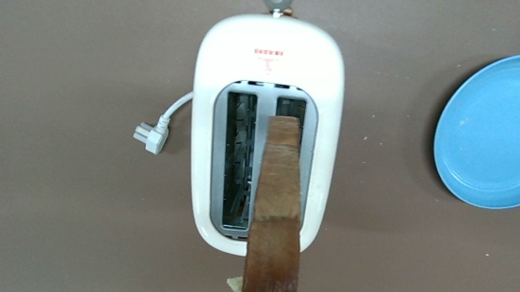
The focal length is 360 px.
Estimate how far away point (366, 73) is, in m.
0.445
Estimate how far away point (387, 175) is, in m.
0.496
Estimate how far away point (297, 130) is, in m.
0.216
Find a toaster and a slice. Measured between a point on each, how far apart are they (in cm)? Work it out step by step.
Toaster: at (210, 105), depth ≈ 30.1 cm
Slice: at (273, 235), depth ≈ 12.4 cm
Gap across the image ≈ 10.6 cm
Depth gap = 30.1 - 12.4 = 17.7 cm
Total distance = √(gap across the image² + depth gap²) = √(10.6² + 17.7²) = 20.6 cm
